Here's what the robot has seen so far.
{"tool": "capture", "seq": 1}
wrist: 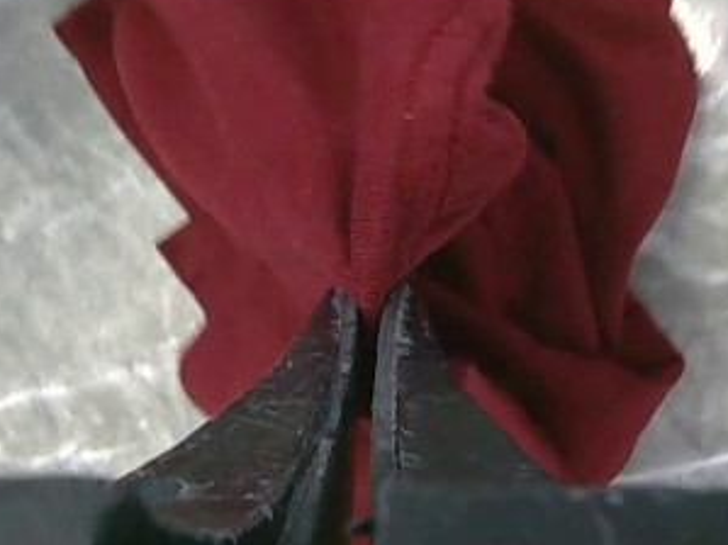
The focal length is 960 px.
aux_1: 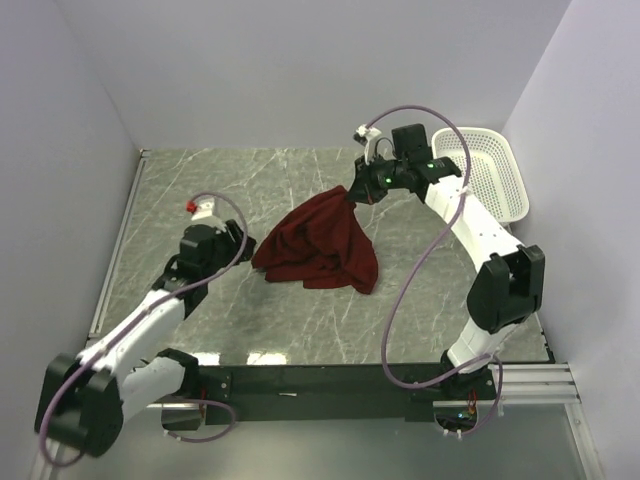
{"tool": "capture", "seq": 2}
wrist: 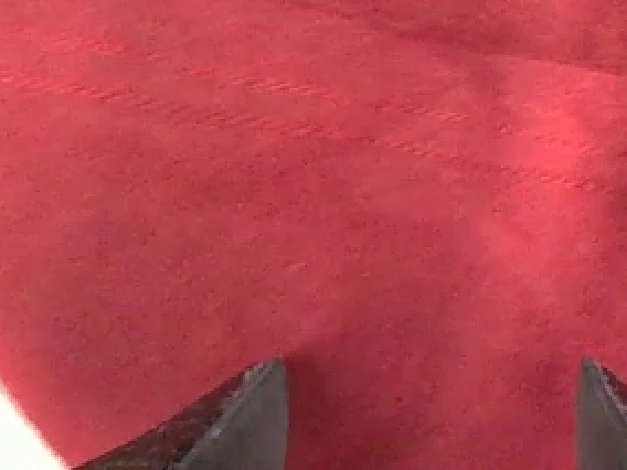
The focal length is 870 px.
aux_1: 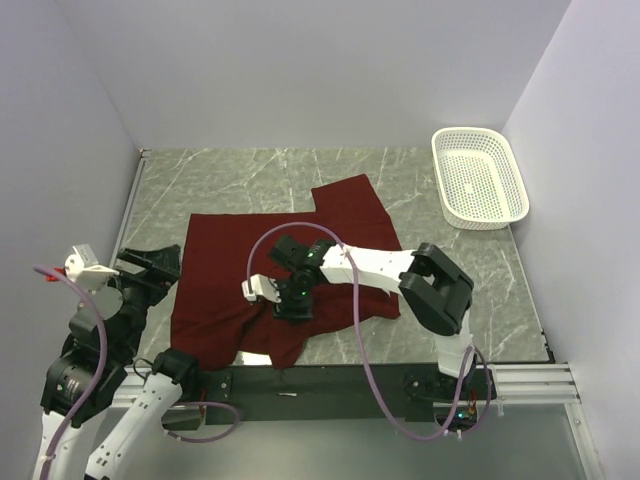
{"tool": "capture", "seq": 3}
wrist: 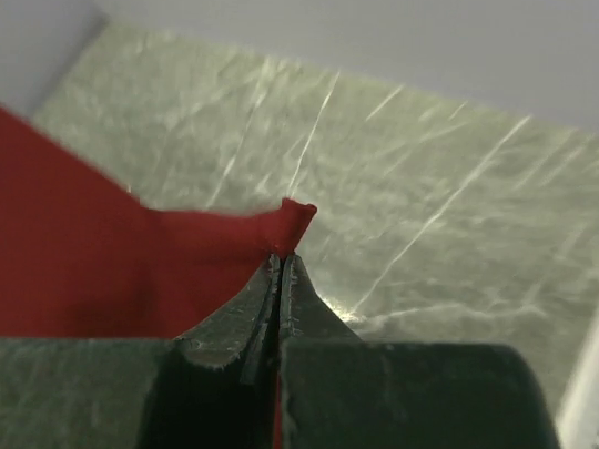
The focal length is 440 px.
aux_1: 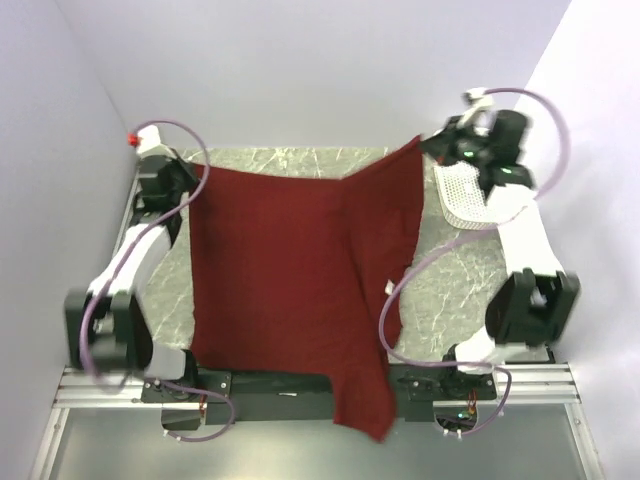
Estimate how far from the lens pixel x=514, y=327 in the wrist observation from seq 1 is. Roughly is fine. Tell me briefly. Around 30 cm.
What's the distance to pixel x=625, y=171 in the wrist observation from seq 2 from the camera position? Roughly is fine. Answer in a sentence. It's 15 cm away.
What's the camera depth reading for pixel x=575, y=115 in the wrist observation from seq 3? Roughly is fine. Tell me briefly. Roughly 43 cm.
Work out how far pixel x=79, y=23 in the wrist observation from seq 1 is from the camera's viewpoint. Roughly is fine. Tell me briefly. Somewhere near 39 cm.
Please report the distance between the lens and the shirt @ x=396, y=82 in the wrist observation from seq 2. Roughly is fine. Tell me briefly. About 15 cm from the camera.
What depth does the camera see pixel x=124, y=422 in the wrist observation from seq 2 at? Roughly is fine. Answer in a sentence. That's 16 cm.
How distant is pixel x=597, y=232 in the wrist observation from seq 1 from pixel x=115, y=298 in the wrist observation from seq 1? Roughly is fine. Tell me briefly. approx 21 cm
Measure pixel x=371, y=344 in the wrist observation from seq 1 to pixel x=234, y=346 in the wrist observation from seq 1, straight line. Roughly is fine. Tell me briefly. Around 25 cm, point to point.
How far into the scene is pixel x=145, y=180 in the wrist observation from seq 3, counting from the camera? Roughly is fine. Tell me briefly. Depth: 63 cm.
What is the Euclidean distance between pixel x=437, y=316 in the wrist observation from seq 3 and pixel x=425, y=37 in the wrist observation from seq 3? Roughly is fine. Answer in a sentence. It comes to 28 cm.
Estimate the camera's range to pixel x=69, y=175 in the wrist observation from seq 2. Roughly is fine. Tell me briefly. Around 16 cm.
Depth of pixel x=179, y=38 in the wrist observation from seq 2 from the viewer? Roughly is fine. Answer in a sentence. It's roughly 16 cm from the lens.
